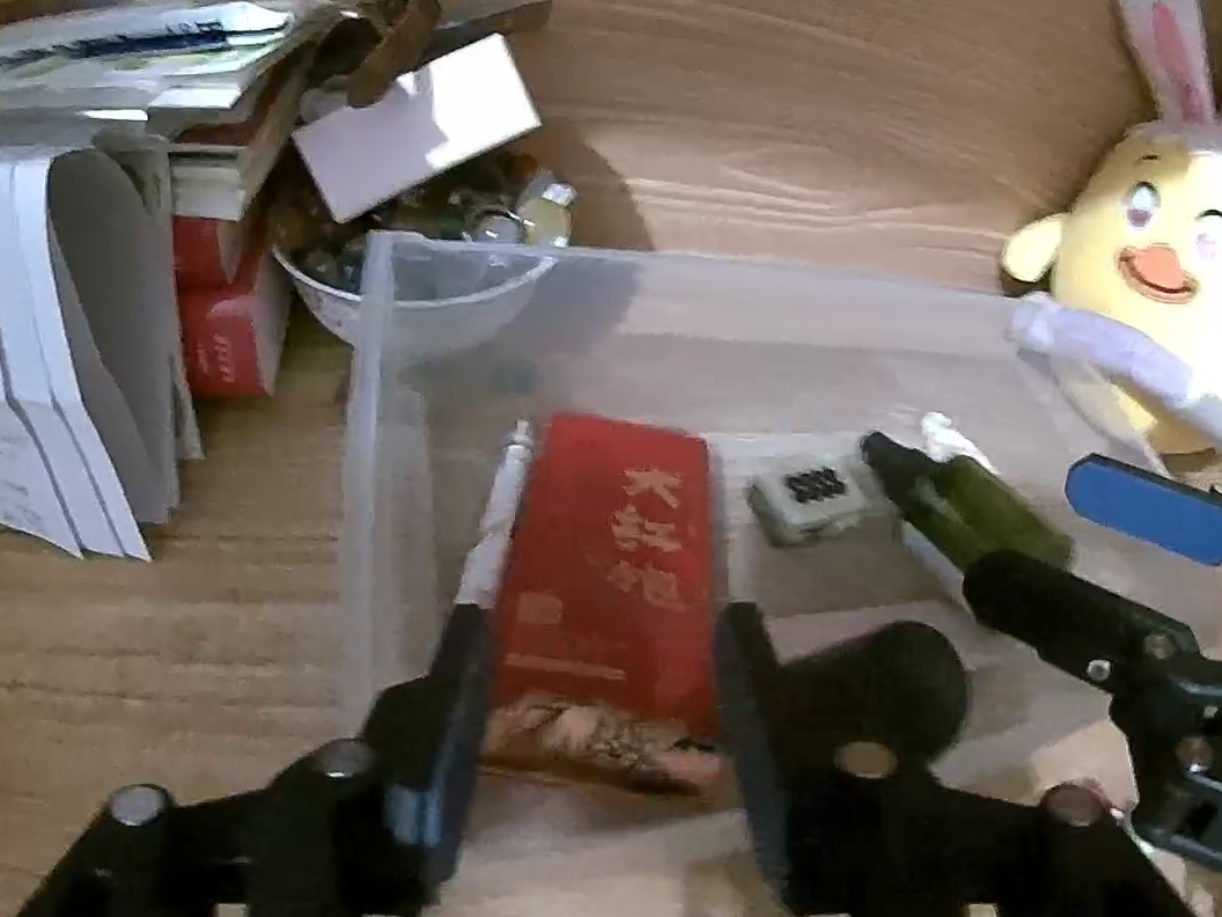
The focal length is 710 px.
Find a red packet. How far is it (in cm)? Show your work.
Pixel: (604, 603)
Edge pixels: (509, 556), (711, 587)
Apparent span = sqrt((711 - 509)**2 + (587 - 556)**2) = 204 px
Real span ~ 5.5 cm
Distance from the camera = focal length * real span / apparent span = 710 * 5.5 / 204 = 19.1 cm
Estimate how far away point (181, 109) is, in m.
0.119
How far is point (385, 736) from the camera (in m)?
0.084
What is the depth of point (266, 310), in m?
0.212
